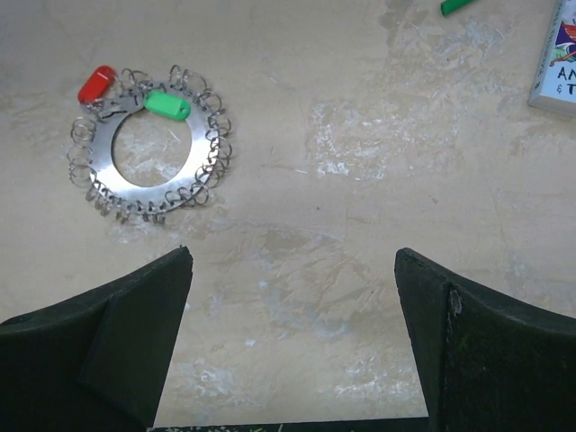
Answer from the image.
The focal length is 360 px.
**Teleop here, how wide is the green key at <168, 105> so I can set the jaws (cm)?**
roughly 2.3 centimeters

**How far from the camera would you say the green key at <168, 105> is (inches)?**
roughly 14.0 inches

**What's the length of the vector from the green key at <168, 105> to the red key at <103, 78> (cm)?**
roughly 8.3 centimeters

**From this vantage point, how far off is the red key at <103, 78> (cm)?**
roughly 36.8 centimeters

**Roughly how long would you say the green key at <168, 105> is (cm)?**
roughly 4.8 centimeters

